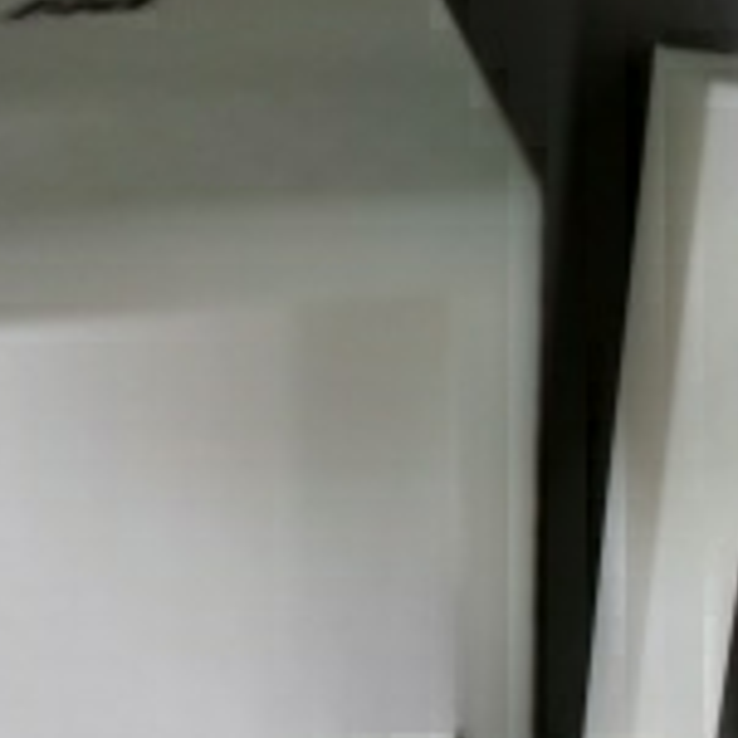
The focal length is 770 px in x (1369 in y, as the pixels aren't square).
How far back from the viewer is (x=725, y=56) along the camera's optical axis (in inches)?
6.85

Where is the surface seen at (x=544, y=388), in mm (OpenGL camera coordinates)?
(44, -3, -189)

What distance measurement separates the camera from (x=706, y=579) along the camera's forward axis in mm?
166

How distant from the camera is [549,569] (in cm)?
20.0

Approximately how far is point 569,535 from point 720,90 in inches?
3.04

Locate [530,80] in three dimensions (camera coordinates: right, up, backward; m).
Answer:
(0.037, 0.037, -0.175)

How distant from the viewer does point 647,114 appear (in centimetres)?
17.7

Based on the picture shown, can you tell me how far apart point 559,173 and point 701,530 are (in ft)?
0.183

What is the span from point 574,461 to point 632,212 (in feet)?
0.125

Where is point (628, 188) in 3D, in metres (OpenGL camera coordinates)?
(0.062, 0.024, -0.180)

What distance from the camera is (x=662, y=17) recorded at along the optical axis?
0.566 feet

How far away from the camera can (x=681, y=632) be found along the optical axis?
0.169 meters

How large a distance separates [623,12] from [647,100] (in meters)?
0.013

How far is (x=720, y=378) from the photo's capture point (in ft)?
0.517

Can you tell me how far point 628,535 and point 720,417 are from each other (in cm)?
3.1

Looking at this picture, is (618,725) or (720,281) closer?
(720,281)

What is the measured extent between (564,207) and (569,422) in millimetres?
31

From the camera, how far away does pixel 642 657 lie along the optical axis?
171mm

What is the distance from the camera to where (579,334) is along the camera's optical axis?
18.7 cm
